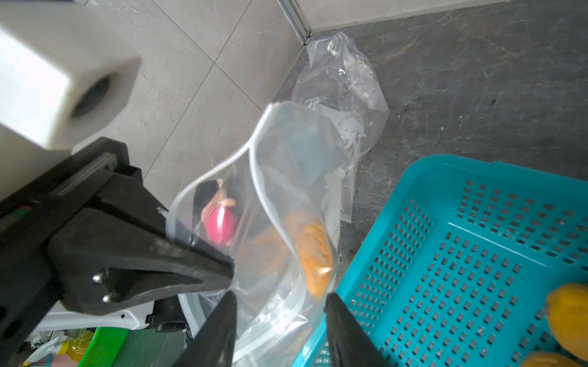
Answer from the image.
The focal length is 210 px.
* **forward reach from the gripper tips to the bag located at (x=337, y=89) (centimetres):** 41.5
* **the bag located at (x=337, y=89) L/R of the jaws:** right
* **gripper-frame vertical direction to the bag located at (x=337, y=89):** up
